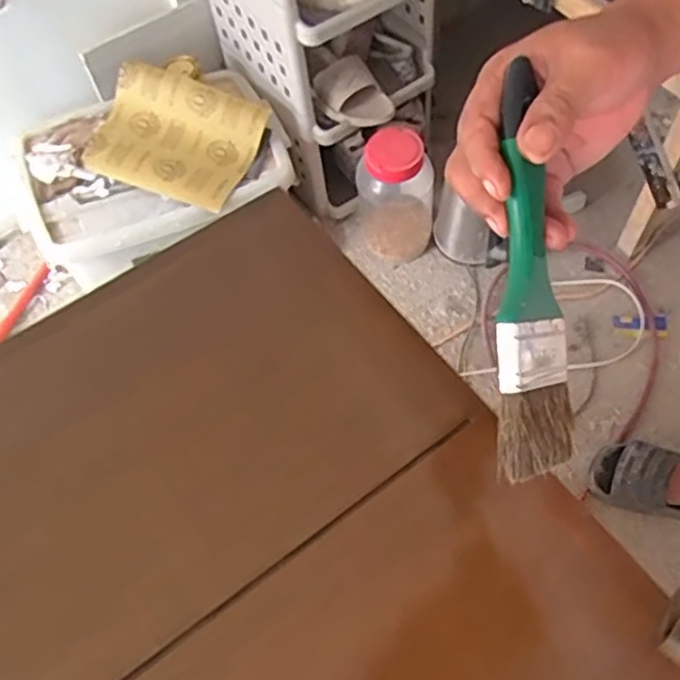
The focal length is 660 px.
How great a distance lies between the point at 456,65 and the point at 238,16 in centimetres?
86.2

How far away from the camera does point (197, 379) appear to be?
1.858 feet

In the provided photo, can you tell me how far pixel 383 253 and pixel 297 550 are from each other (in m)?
0.981

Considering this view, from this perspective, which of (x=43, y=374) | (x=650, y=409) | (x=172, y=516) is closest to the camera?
(x=172, y=516)

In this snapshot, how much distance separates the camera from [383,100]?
1.286m

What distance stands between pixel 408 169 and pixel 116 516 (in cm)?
86.3

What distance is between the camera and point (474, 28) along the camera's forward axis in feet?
6.116

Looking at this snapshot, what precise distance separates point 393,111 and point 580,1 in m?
0.379

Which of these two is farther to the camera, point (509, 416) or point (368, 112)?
point (368, 112)

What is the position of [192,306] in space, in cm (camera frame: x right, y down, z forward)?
(-13.2, -2.9, 61.6)

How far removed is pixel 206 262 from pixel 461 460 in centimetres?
30.0

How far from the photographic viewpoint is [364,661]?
451 mm

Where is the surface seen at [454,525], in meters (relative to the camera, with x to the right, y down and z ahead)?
(0.089, 0.144, 0.495)

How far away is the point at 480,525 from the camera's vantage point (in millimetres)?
492

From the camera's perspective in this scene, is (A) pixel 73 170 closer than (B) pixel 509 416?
No

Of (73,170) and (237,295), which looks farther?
(73,170)

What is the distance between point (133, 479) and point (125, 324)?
6.00 inches

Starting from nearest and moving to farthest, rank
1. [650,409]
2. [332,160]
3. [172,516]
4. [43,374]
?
1. [172,516]
2. [43,374]
3. [650,409]
4. [332,160]

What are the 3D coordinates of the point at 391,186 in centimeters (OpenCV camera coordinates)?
(10.0, -29.0, 126.4)

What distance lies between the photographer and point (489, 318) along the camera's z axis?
1.318 metres

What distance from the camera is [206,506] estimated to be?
517mm

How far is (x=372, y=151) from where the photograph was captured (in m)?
1.210

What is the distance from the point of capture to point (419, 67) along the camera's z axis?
1.325m
